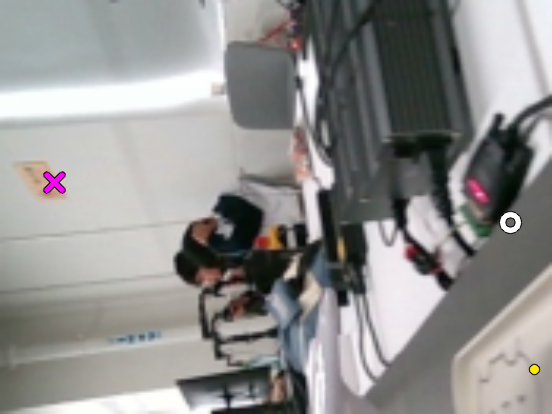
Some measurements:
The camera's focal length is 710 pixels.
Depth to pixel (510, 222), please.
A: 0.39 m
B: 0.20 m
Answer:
A
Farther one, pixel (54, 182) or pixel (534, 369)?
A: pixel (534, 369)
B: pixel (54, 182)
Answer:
B
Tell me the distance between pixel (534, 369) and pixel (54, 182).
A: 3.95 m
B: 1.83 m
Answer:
A
